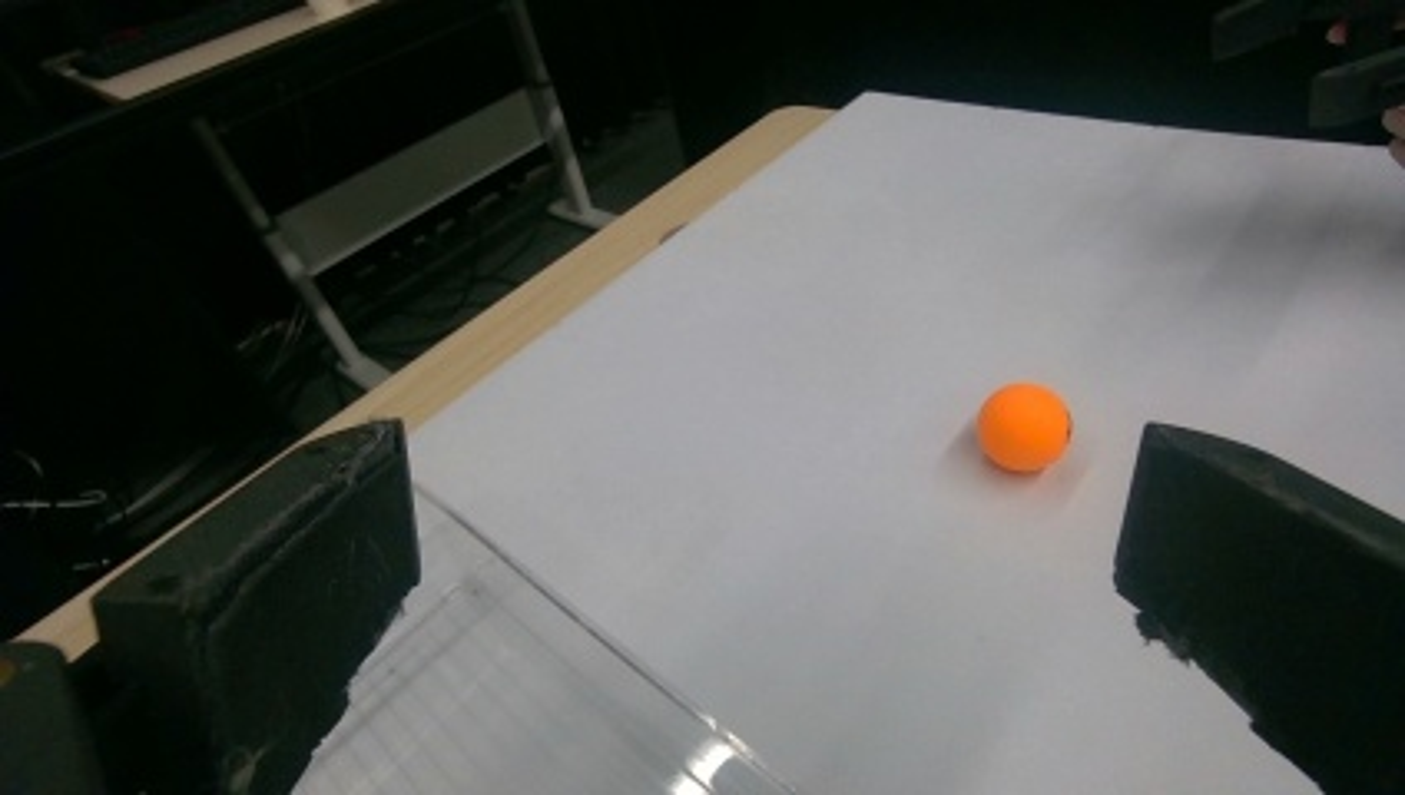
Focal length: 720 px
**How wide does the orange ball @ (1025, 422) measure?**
3.9 centimeters

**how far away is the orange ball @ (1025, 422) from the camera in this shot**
31.6 centimeters

